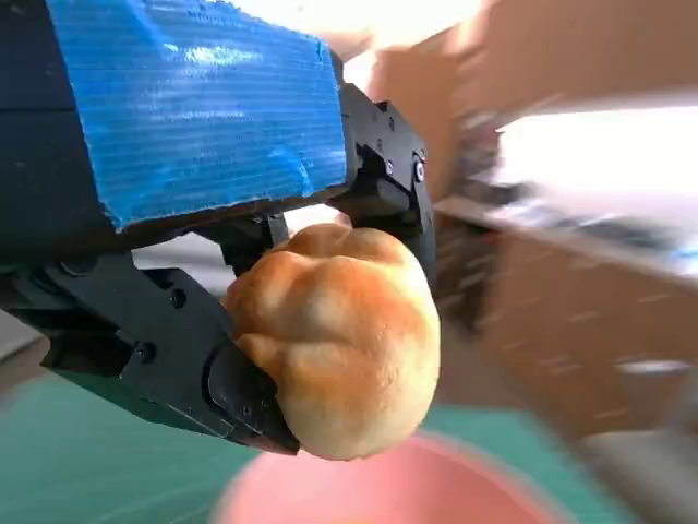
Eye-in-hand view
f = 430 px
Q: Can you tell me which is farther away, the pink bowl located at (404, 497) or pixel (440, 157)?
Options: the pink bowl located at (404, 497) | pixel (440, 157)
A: pixel (440, 157)
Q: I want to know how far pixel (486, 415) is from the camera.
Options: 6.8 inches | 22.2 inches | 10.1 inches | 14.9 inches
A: 22.2 inches
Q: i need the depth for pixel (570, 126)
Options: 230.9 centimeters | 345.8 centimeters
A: 230.9 centimeters
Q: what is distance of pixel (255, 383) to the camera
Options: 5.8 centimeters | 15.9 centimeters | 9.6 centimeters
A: 9.6 centimeters
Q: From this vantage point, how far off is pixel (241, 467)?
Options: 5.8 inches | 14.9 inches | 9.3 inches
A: 14.9 inches
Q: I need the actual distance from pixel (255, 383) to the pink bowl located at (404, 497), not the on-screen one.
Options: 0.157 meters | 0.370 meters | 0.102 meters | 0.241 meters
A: 0.241 meters
